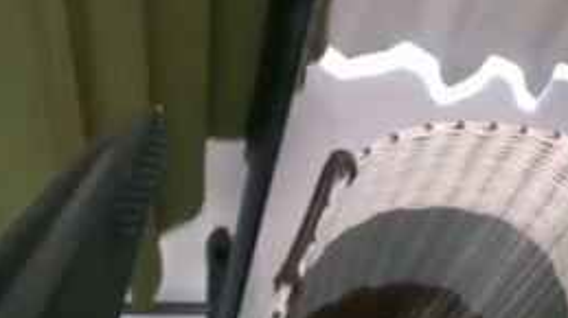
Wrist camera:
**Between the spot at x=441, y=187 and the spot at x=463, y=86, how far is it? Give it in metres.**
Around 0.72 m, point to point.

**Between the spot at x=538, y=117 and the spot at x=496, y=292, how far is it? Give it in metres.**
Around 0.64 m, point to point.

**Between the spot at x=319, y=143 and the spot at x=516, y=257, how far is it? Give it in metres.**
Around 0.49 m, point to point.

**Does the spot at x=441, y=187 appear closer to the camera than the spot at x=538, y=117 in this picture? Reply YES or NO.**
YES

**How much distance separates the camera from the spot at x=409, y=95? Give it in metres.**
I'd estimate 1.41 m.

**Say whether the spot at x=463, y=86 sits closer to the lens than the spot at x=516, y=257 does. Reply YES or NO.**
NO

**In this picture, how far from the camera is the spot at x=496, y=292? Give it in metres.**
Somewhere near 0.92 m.

